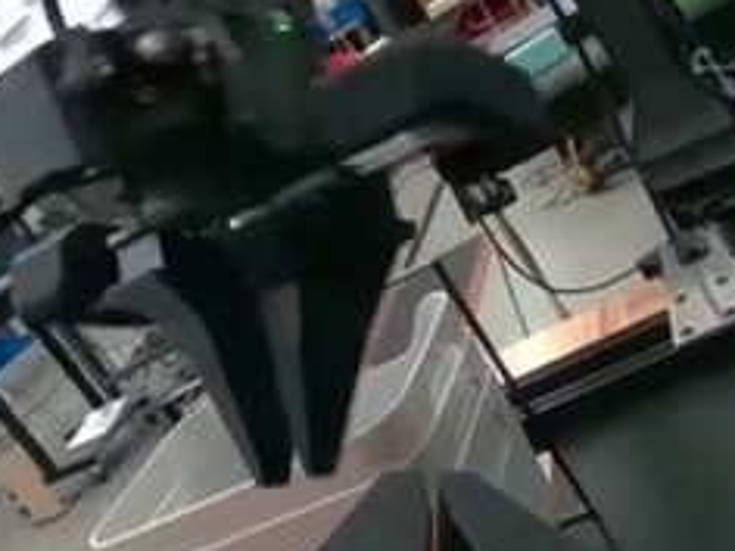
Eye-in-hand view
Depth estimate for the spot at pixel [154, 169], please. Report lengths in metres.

Around 0.281 metres.

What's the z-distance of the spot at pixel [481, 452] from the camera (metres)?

0.537 metres.

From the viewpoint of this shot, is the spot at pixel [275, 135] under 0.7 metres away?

Yes.

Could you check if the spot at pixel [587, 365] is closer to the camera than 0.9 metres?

Yes.

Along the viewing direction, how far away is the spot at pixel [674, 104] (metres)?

The spot at pixel [674, 104] sits about 0.592 metres away.

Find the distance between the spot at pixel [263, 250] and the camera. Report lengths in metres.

Its depth is about 0.303 metres.

